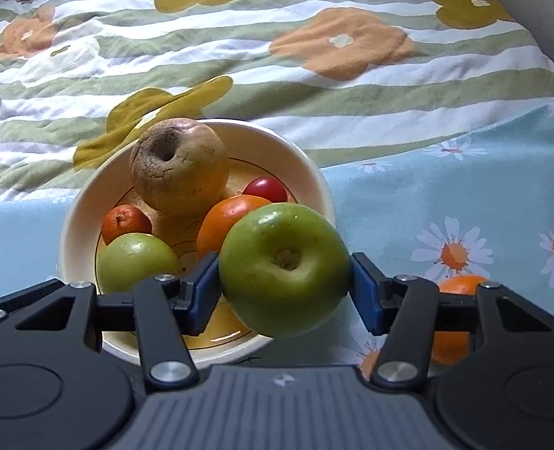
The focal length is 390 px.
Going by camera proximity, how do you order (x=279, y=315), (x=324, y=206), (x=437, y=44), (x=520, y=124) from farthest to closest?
(x=437, y=44) > (x=520, y=124) > (x=324, y=206) > (x=279, y=315)

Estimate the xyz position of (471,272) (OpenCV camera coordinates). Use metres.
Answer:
(0.137, 0.037, 0.248)

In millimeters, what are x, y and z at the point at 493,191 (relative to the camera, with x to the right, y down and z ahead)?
(178, -22, 280)

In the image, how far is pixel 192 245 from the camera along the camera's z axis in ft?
0.905

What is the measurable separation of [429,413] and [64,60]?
1008mm

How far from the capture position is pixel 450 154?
31.3cm

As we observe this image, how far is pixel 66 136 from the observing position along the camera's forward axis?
2.119 feet

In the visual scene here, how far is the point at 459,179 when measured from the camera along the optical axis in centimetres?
29.1

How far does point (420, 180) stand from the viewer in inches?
11.64

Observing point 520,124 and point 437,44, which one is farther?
point 437,44

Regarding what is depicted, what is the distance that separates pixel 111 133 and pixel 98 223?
1.320ft

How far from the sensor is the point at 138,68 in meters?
0.738

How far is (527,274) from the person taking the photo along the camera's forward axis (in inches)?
9.45

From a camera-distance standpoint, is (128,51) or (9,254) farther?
(128,51)

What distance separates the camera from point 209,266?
125 mm

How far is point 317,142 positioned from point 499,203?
33.5 centimetres

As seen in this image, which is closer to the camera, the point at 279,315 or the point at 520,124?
the point at 279,315

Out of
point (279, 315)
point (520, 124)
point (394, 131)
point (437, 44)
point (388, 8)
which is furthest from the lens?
point (388, 8)

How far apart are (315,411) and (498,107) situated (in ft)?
2.107

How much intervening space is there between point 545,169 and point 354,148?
0.305 m

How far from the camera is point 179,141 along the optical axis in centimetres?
25.0

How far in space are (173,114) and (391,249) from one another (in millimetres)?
464

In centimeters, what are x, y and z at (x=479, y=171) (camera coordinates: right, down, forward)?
(17.2, -4.0, 29.3)
